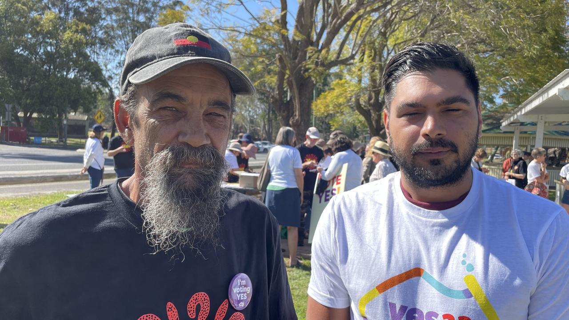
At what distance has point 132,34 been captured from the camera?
119 ft

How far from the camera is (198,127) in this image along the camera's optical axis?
5.07 ft

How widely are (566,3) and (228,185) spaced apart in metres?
10.1

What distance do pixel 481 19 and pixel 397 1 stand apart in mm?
2186

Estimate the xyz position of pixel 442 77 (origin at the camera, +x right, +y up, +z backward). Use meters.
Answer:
(0.60, 0.31, -1.59)

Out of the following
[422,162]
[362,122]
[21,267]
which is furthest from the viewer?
[362,122]

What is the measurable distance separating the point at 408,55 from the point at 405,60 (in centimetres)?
2

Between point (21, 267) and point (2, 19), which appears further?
point (2, 19)

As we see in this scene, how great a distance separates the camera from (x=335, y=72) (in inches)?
607

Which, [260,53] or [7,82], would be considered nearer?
[260,53]

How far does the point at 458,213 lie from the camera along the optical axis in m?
1.55

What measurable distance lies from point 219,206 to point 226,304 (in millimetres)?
375

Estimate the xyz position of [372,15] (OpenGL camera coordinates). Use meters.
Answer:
(2.90, 4.76, -13.89)

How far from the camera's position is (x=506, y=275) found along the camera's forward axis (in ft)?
4.65

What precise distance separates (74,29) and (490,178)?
39.3 metres

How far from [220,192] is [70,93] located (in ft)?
125

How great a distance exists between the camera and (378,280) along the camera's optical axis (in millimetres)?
1561

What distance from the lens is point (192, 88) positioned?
155 centimetres

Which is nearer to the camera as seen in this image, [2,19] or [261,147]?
[2,19]

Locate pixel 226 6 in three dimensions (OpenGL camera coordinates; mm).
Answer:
(-1433, 3834, -10508)

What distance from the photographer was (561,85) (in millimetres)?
7512

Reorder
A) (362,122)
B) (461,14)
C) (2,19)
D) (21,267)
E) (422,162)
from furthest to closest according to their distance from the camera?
(2,19) > (362,122) > (461,14) > (422,162) > (21,267)

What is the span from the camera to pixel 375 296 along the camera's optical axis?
1562 millimetres
